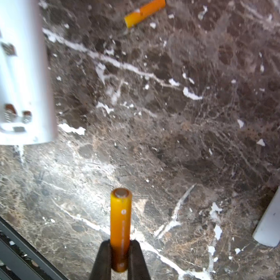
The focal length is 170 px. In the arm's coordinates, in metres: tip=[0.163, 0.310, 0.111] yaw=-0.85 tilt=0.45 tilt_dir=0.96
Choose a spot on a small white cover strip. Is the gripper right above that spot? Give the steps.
Small white cover strip: pixel (277, 216)
Spot straight below the gripper: (115, 250)
Error right in the image ≈ 0.155 m
Error up in the image ≈ -0.013 m, ignoring height (the point only appears above the landing spot because of the viewpoint)
Image right, in the arm's axes = (cos(yaw), sin(yaw)) = (cos(-0.85), sin(-0.85)) = (0.660, -0.751)
Image up, in the arm's axes = (-sin(yaw), cos(yaw)) = (0.751, 0.660)
Move = error right · image right + error up · image up = 0.155 · (0.660, -0.751) + (-0.013) · (0.751, 0.660) = (0.093, -0.125) m
Target = tip + move = (0.163, 0.310) + (0.093, -0.125) = (0.256, 0.185) m
Length of the move = √(0.093² + (-0.125)²) = 0.156 m
Lined up (within 0.02 m)? 0.156 ≥ 0.02, so no
